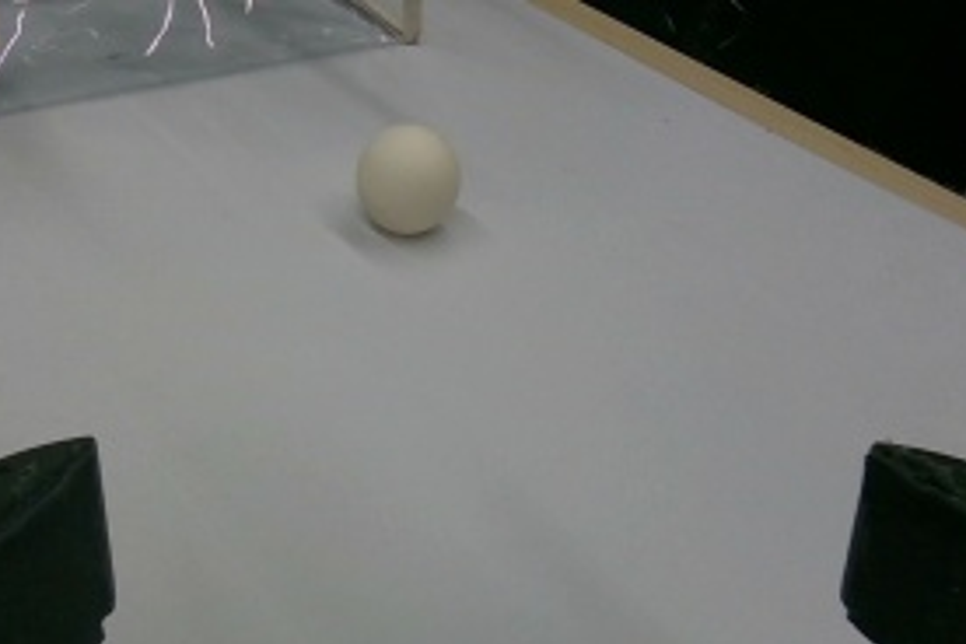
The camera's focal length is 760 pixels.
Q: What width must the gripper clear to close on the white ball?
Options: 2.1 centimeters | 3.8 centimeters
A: 3.8 centimeters
